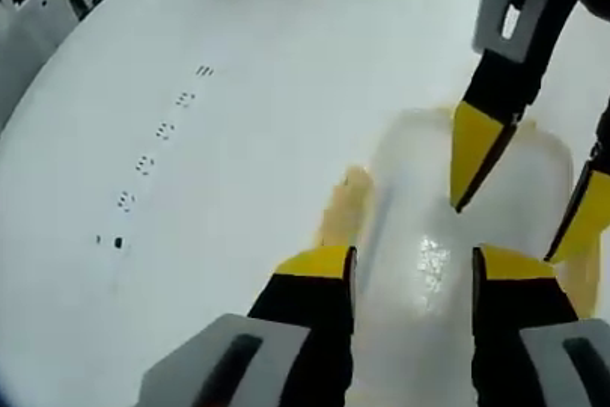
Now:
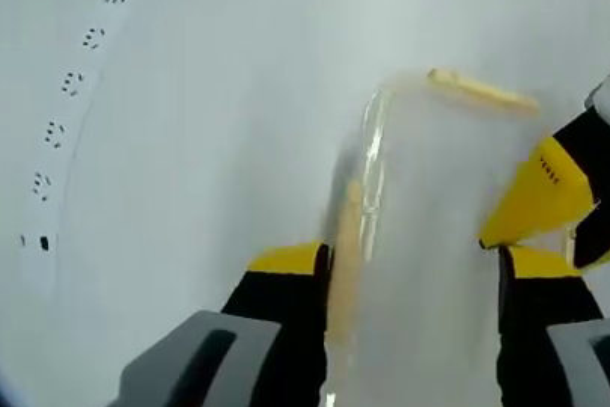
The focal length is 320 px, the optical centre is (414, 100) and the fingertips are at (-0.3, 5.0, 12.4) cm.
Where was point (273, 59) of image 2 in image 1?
[326, 111]
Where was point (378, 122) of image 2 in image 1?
[389, 147]
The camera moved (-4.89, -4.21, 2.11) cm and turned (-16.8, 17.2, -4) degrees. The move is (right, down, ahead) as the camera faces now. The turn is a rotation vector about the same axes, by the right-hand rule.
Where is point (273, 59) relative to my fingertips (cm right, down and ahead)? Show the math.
Same point in image 1: (326, 111)
Lens distortion: too large to triangulate
Estimated depth ≈ 20.0 cm
Right of the camera ≈ -9.5 cm
Down from the camera ≈ -2.8 cm
From the fingertips = (right, down, depth) - fingertips = (-9.5, -2.8, 20.0) - (-0.3, 5.0, 12.4) = (-9.2, -7.8, 7.6) cm
Between the fingers? no
